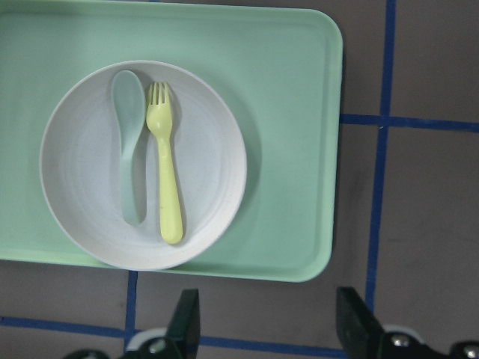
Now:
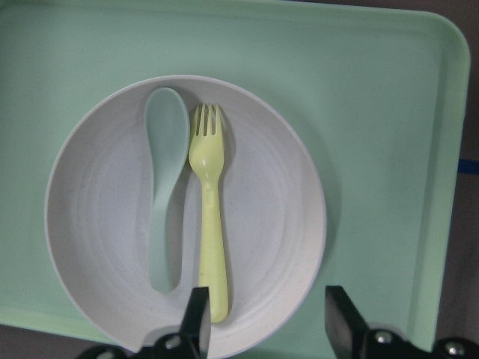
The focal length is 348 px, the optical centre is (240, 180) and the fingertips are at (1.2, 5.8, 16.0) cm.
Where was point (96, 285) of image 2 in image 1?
[82, 222]
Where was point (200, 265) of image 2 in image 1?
[160, 201]
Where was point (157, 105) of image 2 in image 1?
[120, 84]
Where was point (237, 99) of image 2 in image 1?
[179, 77]
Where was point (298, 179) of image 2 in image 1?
[228, 134]
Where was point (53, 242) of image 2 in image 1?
[47, 190]
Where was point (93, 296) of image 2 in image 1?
[80, 230]
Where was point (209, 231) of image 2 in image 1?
[165, 175]
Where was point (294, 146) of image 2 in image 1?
[223, 110]
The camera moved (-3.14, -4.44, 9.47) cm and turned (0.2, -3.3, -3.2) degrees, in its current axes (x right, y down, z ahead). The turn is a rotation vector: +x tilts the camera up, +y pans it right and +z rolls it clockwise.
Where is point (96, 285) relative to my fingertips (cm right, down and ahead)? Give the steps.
Match in image 1: (82, 222)
Lens distortion: small
Without the rotation = (82, 222) rotated by (-0.2, 3.3, 3.2) degrees = (103, 214)
Shift in y = 214 - 285 = -71 px
Pixels from centre = 214 - 180 = 34 px
Depth = (focal length * move down - pixels from centre * move ahead) / shift = (348 * (-4.44) - 34 * 9.47) / (-71) = (-1545.12 - 321.98) / (-71) = -1867.1 / (-71) = 26.3 cm
Right of the camera = (x - centre x) * depth / focal length = (96 - 240) * 26.3 / 348 = -10.9 cm
Down from the camera = (y - centre y) * depth / focal length = (285 - 180) * 26.3 / 348 = 7.9 cm
From the fingertips = (right, down, depth) - fingertips = (-10.9, 7.9, 26.3) - (1.2, 5.8, 16.0) = (-12.1, 2.1, 10.3) cm
Is that point where the fingertips would close? no
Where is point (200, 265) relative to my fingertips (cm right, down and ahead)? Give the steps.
Match in image 1: (160, 201)
Lens distortion: small
Without the rotation = (160, 201) rotated by (-0.2, 3.3, 3.2) degrees = (180, 198)
Shift in y = 198 - 265 = -67 px
Pixels from centre = 198 - 180 = 18 px
Depth = (focal length * move down - pixels from centre * move ahead) / shift = (348 * (-4.44) - 18 * 9.47) / (-67) = (-1545.12 - 170.46) / (-67) = -1715.58 / (-67) = 25.6 cm
Right of the camera = (x - centre x) * depth / focal length = (200 - 240) * 25.6 / 348 = -2.9 cm
Down from the camera = (y - centre y) * depth / focal length = (265 - 180) * 25.6 / 348 = 6.3 cm
From the fingertips = (right, down, depth) - fingertips = (-2.9, 6.3, 25.6) - (1.2, 5.8, 16.0) = (-4.1, 0.5, 9.6) cm
Is that point where the fingertips would close? no
